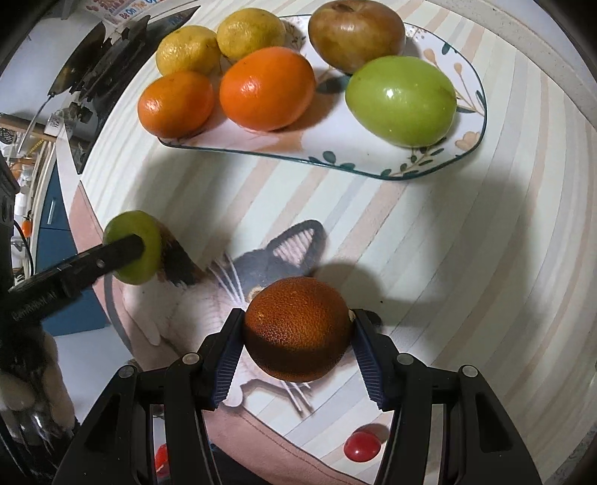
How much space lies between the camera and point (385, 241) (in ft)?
0.431

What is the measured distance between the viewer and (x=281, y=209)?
151mm

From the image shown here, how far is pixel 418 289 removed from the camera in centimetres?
12.4

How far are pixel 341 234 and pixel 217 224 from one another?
8.9 centimetres

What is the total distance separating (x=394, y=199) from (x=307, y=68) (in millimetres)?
95

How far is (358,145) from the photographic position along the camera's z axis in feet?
0.425

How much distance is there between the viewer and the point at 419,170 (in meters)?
0.102

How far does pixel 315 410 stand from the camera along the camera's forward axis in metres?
0.133

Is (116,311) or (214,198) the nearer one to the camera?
(214,198)

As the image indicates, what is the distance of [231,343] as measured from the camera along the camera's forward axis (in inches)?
3.30

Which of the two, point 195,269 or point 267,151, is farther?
point 195,269

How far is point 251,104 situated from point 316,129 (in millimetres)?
47

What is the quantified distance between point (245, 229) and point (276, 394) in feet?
0.398

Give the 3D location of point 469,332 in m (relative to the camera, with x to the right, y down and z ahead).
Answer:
(0.110, 0.055, 0.110)

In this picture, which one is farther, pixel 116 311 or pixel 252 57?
pixel 116 311

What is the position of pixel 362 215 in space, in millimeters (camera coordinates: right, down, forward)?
(39, -17, 136)

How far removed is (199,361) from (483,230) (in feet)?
0.547

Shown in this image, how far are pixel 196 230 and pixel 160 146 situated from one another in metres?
0.112

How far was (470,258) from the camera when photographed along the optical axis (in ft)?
0.377

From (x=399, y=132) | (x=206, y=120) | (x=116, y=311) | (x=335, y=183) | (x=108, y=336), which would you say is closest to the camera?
(x=399, y=132)

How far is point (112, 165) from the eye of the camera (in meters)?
0.227

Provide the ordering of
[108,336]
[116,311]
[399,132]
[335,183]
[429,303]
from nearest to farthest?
[399,132] < [429,303] < [335,183] < [116,311] < [108,336]

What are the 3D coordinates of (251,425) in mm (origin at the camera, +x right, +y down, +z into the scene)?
(-39, 150, 145)
